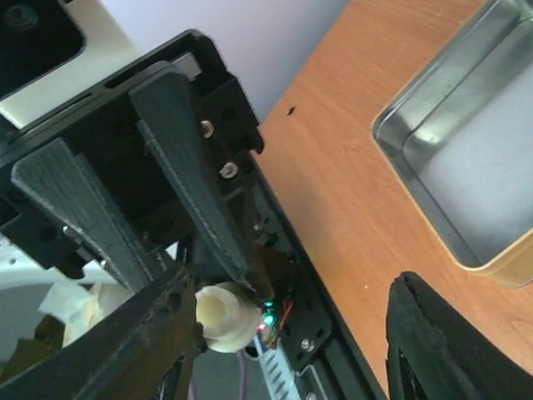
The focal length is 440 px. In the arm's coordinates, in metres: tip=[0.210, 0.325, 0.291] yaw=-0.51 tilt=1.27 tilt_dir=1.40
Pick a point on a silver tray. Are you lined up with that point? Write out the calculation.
Silver tray: at (531, 103)
Going straight down, the gripper lands: right of the picture
Gap right in the picture ≈ -0.003 m
Gap up in the picture ≈ 0.215 m
Picture right, in the arm's axes = (cos(yaw), sin(yaw)) = (cos(-0.51), sin(-0.51)) = (0.873, -0.488)
Picture up, in the arm's axes = (-sin(yaw), cos(yaw)) = (0.488, 0.873)
Move = gap right × picture right + gap up × picture up = -0.003 × (0.873, -0.488) + 0.215 × (0.488, 0.873) = (0.102, 0.189) m
Target = tip + move = (0.210, 0.325) + (0.102, 0.189) = (0.312, 0.514) m
Distance to move = √(0.102² + 0.189²) = 0.215 m
Lined up (within 0.02 m)? 0.215 ≥ 0.02, so no
